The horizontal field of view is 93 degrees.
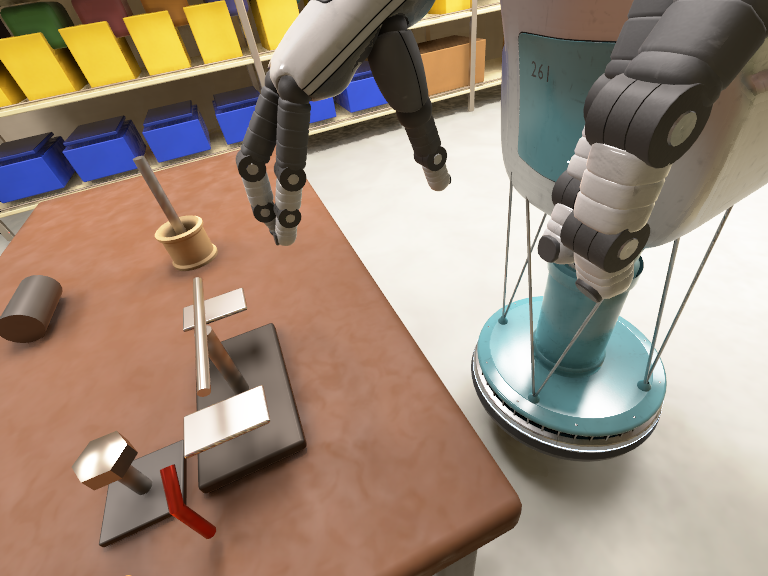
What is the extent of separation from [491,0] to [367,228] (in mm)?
2708

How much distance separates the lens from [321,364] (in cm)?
43.3

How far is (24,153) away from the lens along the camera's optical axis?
237.1 cm

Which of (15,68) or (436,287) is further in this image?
(15,68)

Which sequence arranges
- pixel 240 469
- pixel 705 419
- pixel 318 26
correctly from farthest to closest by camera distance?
1. pixel 705 419
2. pixel 240 469
3. pixel 318 26

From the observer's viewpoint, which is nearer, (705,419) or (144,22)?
(705,419)

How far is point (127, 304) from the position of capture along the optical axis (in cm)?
57.1

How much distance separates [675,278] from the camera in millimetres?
1470

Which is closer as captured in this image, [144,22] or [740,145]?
[740,145]

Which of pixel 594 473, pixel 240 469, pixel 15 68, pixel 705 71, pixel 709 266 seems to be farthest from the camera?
pixel 15 68

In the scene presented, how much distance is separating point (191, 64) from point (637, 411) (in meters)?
3.23

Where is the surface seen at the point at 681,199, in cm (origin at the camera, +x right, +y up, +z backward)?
(36.0, 10.7, -44.5)

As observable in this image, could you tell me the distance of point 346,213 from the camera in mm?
2209

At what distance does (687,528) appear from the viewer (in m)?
0.87

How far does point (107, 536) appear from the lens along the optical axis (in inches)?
12.35

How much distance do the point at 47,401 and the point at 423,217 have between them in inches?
71.50

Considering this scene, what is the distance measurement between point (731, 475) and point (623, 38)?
4.257 ft

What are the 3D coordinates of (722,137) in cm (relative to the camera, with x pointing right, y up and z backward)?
(35.6, 15.8, -38.6)

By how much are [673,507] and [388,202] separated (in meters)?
1.84

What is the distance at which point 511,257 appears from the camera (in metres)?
1.70

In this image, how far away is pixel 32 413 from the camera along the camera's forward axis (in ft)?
1.42

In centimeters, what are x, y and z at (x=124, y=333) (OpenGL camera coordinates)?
(-36.8, -6.4, -52.0)

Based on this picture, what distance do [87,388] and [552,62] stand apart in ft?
2.38
